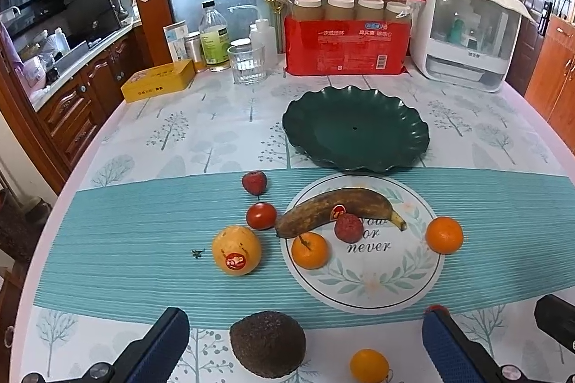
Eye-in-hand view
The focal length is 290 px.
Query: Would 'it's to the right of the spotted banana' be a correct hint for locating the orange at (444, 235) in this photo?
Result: yes
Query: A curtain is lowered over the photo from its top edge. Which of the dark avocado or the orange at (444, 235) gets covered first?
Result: the orange
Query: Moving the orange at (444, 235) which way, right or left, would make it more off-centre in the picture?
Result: right
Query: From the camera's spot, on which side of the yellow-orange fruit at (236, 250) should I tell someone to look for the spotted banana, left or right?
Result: right
